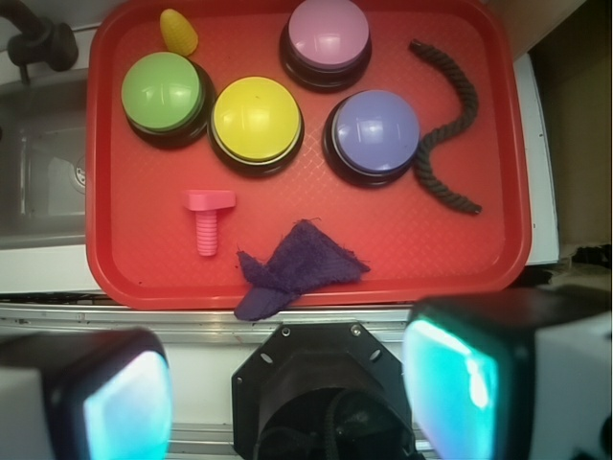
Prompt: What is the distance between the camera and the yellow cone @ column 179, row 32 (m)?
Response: About 0.284 m.

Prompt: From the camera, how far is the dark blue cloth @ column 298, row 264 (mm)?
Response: 272 mm or so.

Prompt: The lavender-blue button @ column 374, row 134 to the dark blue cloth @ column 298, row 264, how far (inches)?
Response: 5.0 in

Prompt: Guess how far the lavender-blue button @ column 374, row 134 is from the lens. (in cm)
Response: The depth is 26.7 cm.

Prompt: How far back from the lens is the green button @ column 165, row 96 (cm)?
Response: It's roughly 26.8 cm from the lens.

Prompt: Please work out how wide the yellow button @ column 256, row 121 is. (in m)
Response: Around 0.076 m, I'd say.

